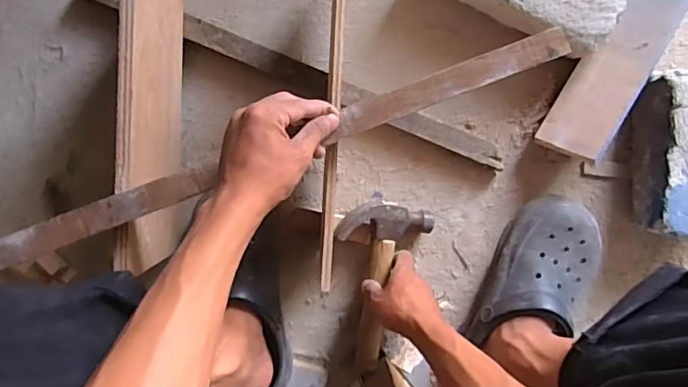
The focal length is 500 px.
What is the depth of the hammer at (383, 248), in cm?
64.1
